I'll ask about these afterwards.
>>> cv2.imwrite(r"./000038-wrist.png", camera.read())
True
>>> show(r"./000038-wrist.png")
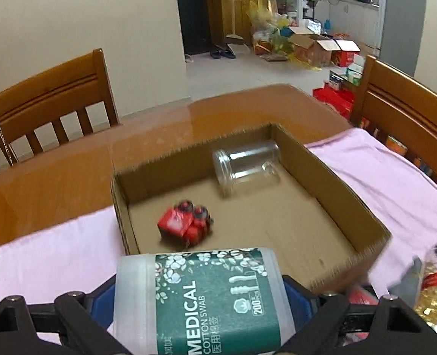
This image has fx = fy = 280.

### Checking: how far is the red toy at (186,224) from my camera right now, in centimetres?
32.0 cm.

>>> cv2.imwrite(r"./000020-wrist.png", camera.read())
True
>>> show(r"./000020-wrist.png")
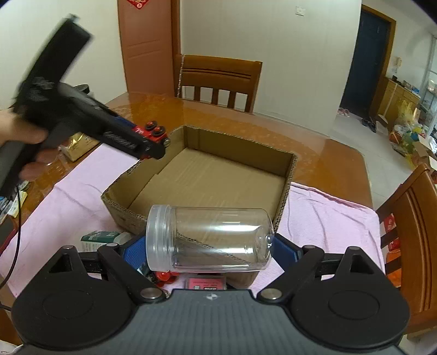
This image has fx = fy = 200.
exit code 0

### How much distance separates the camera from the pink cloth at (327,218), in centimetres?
34.6 cm.

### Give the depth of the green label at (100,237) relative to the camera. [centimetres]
25.5 cm.

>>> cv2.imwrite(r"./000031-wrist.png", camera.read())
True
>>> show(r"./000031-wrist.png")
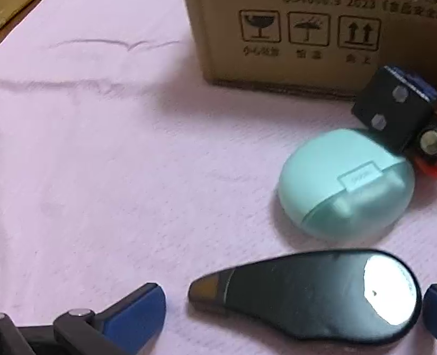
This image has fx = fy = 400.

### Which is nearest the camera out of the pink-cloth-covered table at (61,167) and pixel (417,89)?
Pixel (417,89).

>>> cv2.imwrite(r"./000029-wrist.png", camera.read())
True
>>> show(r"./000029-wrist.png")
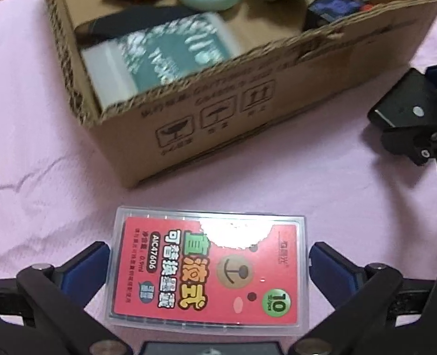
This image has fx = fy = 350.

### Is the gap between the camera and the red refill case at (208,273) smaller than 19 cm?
Yes.

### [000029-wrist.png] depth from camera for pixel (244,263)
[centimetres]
14.3 cm.

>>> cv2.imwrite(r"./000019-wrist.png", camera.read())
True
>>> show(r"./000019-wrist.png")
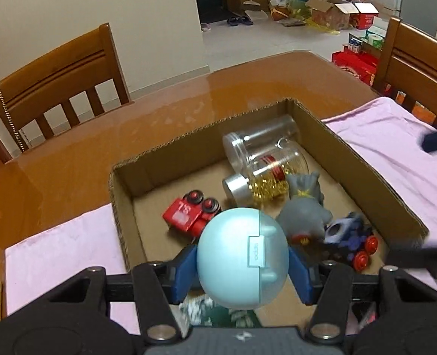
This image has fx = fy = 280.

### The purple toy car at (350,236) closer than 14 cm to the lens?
No.

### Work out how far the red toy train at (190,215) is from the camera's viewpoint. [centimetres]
28.8 cm.

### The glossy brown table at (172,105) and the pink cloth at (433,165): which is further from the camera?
The glossy brown table.

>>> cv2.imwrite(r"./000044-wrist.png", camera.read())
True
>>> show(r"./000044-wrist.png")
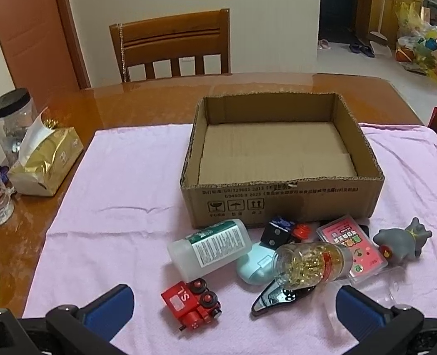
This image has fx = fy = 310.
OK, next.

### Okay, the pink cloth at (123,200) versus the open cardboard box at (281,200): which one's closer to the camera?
The open cardboard box.

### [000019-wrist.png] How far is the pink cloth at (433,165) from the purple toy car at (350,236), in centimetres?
23.5 cm.

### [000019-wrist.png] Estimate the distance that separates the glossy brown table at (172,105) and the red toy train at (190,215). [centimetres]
29.3 cm.

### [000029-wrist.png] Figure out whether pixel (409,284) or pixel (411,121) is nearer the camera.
Pixel (409,284).

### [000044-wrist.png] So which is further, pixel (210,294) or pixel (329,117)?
Pixel (329,117).

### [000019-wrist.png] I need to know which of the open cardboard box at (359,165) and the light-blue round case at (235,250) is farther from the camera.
The open cardboard box.

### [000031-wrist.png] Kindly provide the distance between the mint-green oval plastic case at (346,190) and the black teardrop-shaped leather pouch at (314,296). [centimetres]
4.3 cm.

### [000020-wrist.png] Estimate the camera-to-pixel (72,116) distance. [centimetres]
13.1 cm.

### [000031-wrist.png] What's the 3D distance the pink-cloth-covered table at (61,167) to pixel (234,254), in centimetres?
11.2 cm.

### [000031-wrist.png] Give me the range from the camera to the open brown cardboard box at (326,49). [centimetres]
18.3 cm.

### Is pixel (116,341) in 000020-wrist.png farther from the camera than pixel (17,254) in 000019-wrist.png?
No.

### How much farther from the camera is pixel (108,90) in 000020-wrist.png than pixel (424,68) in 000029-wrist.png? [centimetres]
105.8 cm.

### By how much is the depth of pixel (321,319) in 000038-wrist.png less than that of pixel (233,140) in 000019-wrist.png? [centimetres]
24.7 cm.

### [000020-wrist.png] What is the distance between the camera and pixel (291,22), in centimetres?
127.6 cm.

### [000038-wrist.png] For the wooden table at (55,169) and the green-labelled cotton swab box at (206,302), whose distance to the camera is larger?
The wooden table.

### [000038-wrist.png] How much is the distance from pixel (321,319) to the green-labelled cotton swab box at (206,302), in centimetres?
5.6 cm.

